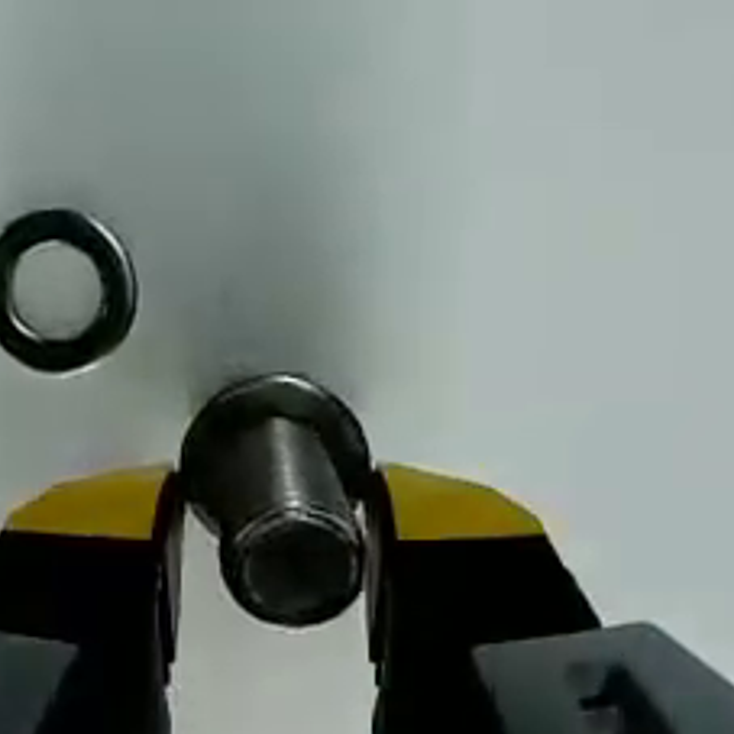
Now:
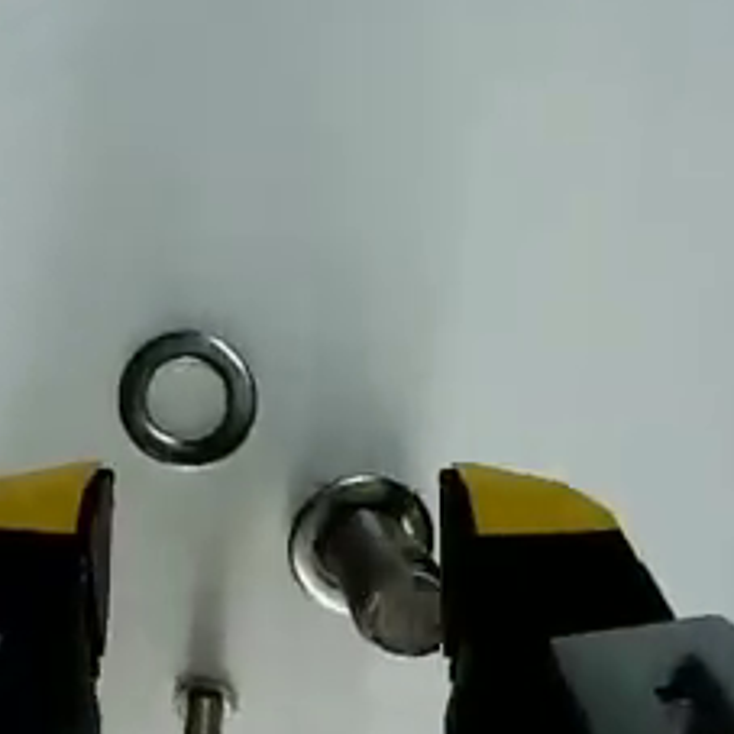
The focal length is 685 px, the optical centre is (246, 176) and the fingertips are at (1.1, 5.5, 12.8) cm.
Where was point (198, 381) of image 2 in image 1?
[68, 266]
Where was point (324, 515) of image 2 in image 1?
[228, 426]
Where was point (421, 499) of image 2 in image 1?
[351, 410]
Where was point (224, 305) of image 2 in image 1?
[95, 174]
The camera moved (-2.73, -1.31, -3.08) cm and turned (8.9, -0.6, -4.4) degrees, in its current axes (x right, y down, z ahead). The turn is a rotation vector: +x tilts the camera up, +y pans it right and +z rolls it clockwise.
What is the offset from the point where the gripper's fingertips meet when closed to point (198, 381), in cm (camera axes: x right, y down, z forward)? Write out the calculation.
In image 1: (68, 266)
Lens distortion: small
Corrected for the turn = (68, 266) rotated by (-8.9, 0.6, 4.4) degrees = (59, 363)
Shift in x = 59 − 198 = -139 px
Pixels from centre = 59 − 246 = -187 px
Depth = (focal length × move right − pixels from centre × move ahead) / shift = (685 × (-2.73) − (-187) × (-3.08)) / (-139) = (-1870.05 − 575.96) / (-139) = -2446.01 / (-139) = 17.6 cm
Right of the camera ≈ -1.3 cm
Down from the camera ≈ 5.5 cm
From the fingertips = (right, down, depth) − fingertips = (-1.3, 5.5, 17.6) − (1.1, 5.5, 12.8) = (-2.4, 0.0, 4.8) cm
Between the fingers? no
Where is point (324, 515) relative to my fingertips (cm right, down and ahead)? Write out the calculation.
In image 1: (228, 426)
Lens distortion: too large to triangulate
Depth by eye ≈ 16.1 cm
Right of the camera ≈ 2.0 cm
Down from the camera ≈ 8.8 cm
From the fingertips = (right, down, depth) − fingertips = (2.0, 8.8, 16.1) − (1.1, 5.5, 12.8) = (0.9, 3.3, 3.3) cm
Between the fingers? no
